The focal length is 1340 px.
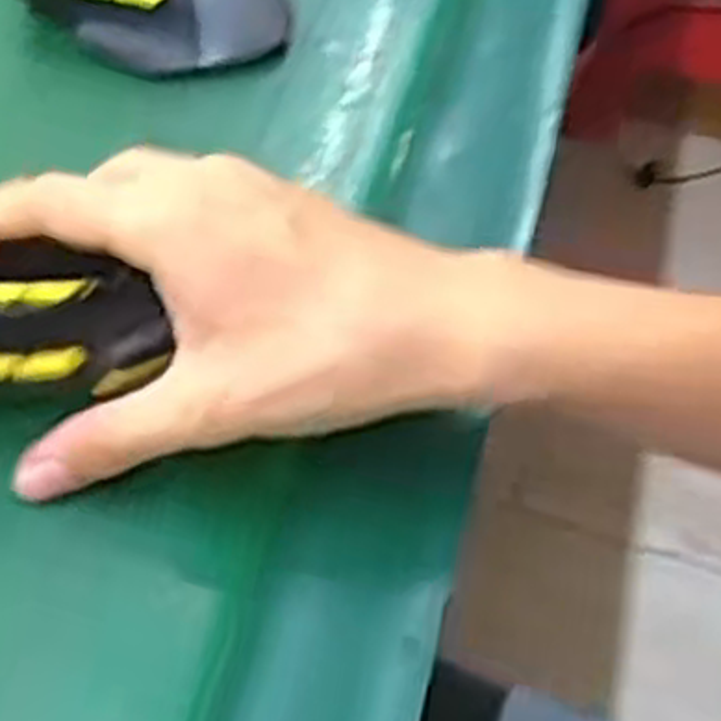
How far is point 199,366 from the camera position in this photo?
36.6 cm

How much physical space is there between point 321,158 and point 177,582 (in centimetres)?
18.0

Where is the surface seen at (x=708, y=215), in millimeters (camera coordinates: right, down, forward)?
(391, -168, 1576)

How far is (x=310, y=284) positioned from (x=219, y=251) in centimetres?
2.6

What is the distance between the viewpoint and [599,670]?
1268mm

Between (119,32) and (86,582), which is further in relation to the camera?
(119,32)

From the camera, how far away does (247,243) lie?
364 millimetres

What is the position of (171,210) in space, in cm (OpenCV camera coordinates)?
(-5.2, -4.1, 36.9)

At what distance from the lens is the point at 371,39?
20.92 inches

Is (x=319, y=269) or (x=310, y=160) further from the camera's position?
(x=310, y=160)

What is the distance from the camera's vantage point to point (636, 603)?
1.191 metres

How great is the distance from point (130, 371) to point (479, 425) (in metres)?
0.102

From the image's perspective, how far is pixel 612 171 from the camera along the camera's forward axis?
1.569 metres

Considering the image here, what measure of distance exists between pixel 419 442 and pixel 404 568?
1.36 inches

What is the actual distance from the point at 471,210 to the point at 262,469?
14.0 centimetres

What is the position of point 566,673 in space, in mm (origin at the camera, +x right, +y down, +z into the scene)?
(174, 268, 1266)

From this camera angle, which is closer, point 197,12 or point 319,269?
point 319,269

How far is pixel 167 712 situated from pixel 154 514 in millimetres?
55

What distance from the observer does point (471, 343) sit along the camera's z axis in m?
0.364

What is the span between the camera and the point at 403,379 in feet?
1.194

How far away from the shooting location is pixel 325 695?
1.171 ft
